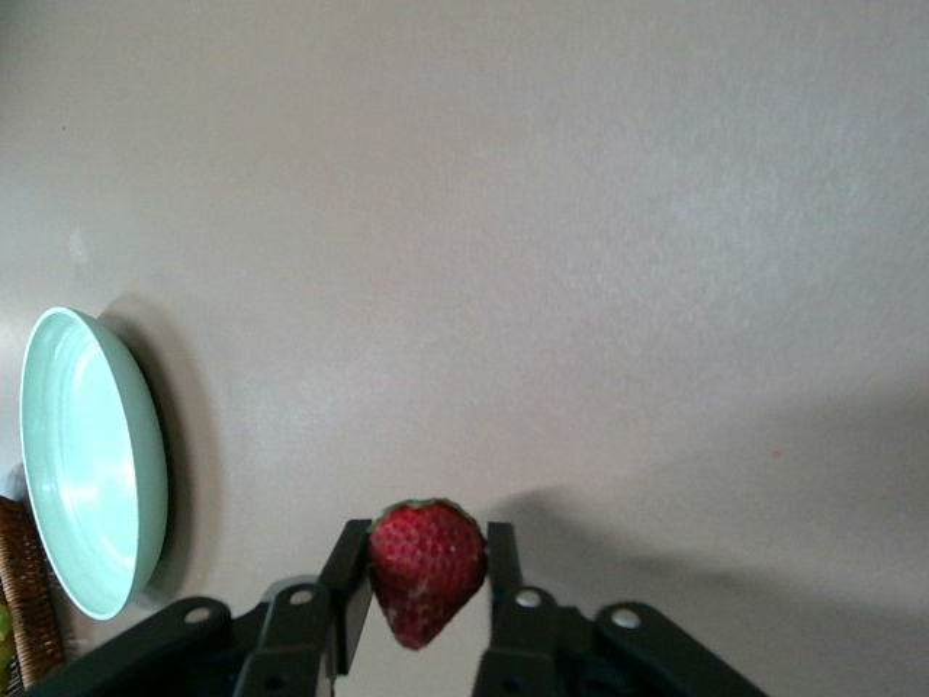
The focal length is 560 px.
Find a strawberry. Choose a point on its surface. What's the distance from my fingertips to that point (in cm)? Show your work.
Where the fingertips would meet: pixel (431, 555), depth ~ 16.4 cm
Strawberry: pixel (427, 569), depth ~ 13.4 cm
Ahead = object depth - fingertip depth = 13.4 - 16.4 = -3.0 cm
Right of the fingertips ~ 0.1 cm
Down from the fingertips ~ -0.7 cm
Straight-line distance = sqrt(ahead**2 + right**2 + down**2) = sqrt((-3.0)**2 + 0.1**2 + (-0.7)**2) = 3.1 cm
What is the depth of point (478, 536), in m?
0.14
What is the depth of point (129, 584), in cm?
31.8
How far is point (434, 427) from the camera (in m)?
0.20
